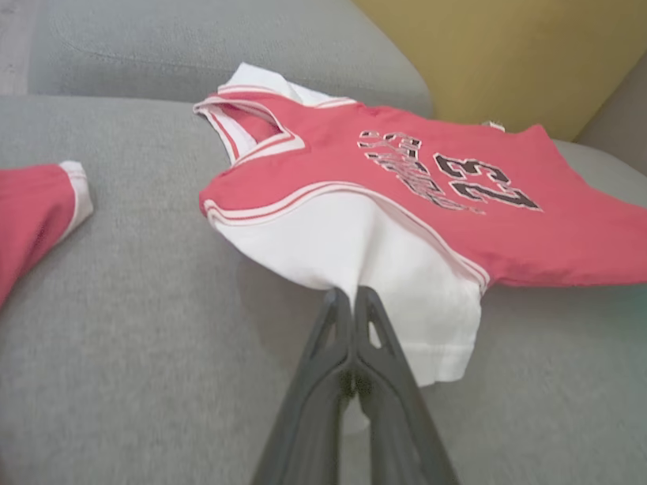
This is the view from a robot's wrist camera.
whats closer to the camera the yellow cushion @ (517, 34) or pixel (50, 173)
pixel (50, 173)
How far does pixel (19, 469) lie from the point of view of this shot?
roughly 13.2 cm
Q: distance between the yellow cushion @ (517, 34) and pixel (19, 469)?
roughly 70.7 cm
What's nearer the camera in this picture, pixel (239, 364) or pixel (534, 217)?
pixel (239, 364)
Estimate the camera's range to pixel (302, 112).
roughly 35.7 cm
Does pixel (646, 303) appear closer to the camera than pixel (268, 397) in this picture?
nope
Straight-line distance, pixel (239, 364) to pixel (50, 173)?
roughly 14.2 cm
